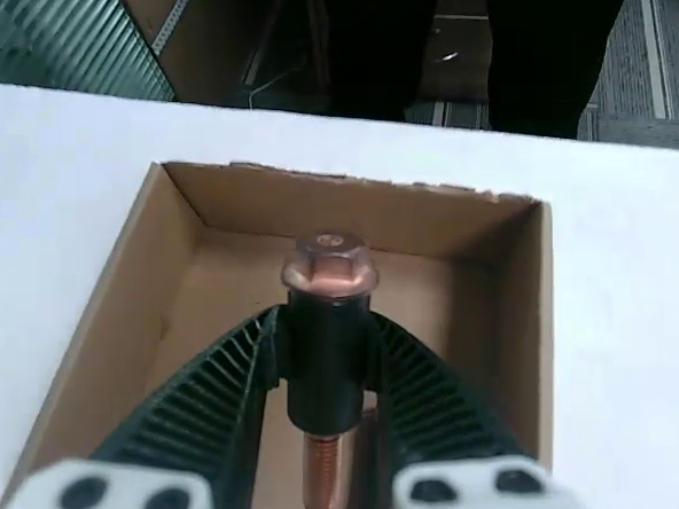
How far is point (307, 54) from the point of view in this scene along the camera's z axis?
49.95 inches

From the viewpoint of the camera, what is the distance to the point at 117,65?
923 mm

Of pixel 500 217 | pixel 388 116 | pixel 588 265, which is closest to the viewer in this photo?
pixel 500 217

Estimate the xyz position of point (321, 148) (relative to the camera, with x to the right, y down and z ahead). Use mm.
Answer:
(-10, -57, 277)

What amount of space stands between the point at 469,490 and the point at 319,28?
1.088 meters

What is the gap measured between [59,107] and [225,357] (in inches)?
10.86

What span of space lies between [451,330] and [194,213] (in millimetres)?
129

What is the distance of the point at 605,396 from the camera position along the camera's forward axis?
202mm

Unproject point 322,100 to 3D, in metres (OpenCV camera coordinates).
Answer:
(-0.038, -0.358, 1.196)

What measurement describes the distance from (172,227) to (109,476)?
6.38 inches

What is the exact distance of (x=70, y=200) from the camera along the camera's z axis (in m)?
0.280

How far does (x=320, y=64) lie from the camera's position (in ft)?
3.703

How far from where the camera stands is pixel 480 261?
229 mm

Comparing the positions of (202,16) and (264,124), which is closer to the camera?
(264,124)

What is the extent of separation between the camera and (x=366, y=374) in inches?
5.32

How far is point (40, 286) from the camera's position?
0.256 meters

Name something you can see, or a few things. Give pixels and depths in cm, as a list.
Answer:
- copper bolt (329, 267): 11.9 cm
- black sleeve (324, 369): 12.9 cm
- open cardboard box (104, 330): 19.3 cm

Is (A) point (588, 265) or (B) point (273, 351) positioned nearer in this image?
(B) point (273, 351)
